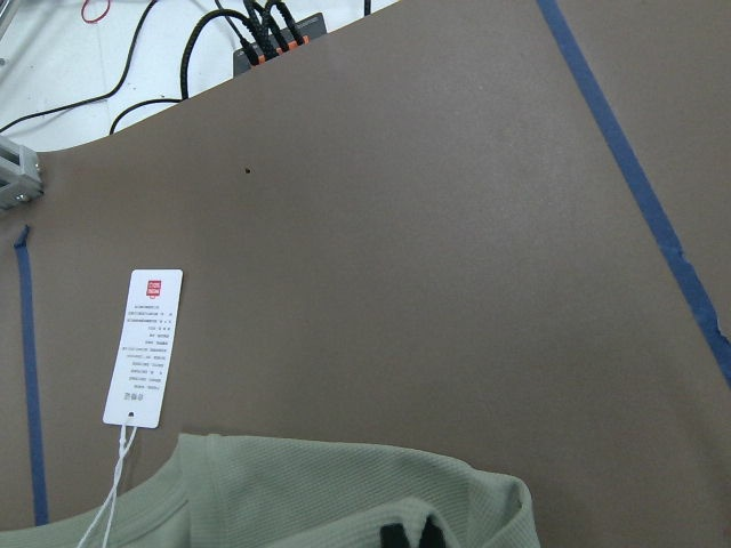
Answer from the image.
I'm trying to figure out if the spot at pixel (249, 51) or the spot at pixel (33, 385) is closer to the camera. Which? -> the spot at pixel (33, 385)
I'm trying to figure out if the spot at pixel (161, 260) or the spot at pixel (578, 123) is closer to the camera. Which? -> the spot at pixel (578, 123)
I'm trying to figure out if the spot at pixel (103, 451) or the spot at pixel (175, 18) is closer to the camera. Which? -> the spot at pixel (103, 451)
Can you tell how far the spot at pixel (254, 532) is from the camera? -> around 28.4 cm
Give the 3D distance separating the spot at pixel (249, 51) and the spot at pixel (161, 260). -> around 22.7 cm
